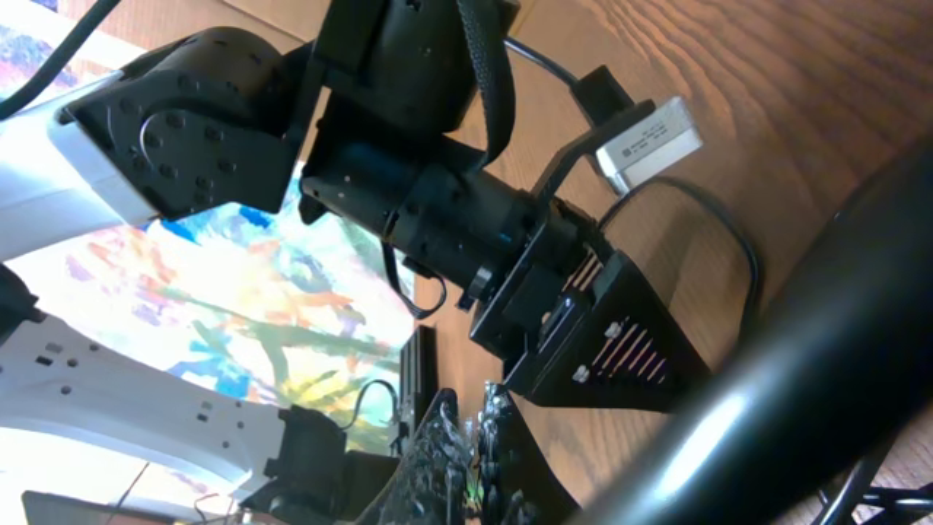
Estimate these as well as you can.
* **the silver box grip opening:** 2.3 centimetres
* **the silver box depth estimate:** 19.8 centimetres
* **the silver box actual length:** 4.2 centimetres
